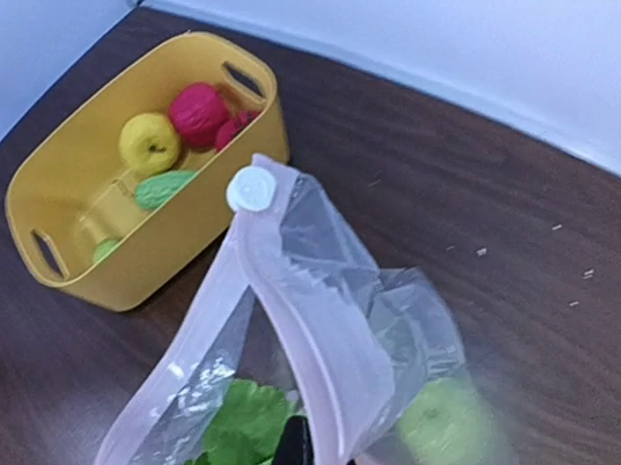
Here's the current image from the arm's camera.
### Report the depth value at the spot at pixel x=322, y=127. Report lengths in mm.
around 544 mm

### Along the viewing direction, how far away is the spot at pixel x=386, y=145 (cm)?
around 51.3 cm

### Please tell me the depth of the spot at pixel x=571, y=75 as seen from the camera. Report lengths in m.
around 0.407 m

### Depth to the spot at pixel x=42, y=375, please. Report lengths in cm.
around 46.7 cm

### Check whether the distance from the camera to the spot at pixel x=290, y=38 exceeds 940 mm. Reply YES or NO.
NO

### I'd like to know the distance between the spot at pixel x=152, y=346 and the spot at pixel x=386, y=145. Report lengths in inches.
around 13.4 in

